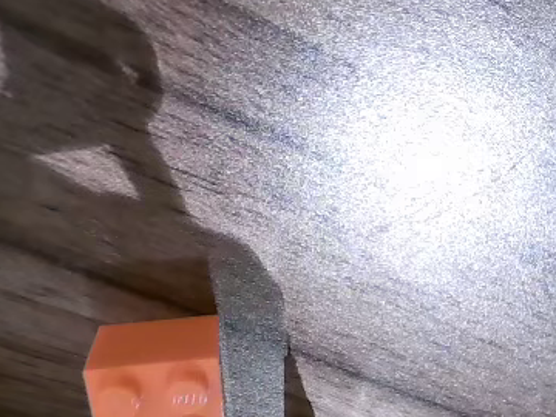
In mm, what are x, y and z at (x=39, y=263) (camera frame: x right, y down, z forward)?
(-31, 7, 67)

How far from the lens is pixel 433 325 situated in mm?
79

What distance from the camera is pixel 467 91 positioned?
7.0cm

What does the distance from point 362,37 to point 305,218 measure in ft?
0.074

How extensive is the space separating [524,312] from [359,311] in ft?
0.080

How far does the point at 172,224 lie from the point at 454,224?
38 mm

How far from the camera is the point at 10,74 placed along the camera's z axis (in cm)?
6.1

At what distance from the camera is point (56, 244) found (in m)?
0.067

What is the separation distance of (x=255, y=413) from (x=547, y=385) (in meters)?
0.045

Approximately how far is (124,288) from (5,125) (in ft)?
0.082

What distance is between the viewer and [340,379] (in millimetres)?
80

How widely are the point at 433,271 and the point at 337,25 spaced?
35 millimetres

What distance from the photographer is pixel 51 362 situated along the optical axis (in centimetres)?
7.2

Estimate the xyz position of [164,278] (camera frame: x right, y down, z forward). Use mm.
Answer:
(-15, 9, 71)

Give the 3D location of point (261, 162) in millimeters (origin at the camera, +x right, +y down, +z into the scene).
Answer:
(-2, -6, 68)

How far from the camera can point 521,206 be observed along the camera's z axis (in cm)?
7.5

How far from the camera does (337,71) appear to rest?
6.7cm

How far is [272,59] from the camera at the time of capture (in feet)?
0.213
